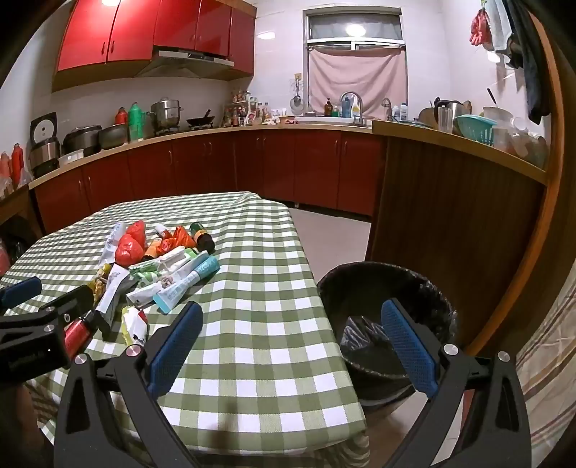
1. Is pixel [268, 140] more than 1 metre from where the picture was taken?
Yep.
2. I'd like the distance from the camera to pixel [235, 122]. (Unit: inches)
82.8
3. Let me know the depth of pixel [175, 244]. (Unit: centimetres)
26.0
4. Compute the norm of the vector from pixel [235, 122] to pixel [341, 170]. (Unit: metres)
1.322
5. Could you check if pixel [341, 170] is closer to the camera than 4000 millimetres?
Yep.
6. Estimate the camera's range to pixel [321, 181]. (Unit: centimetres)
179.3
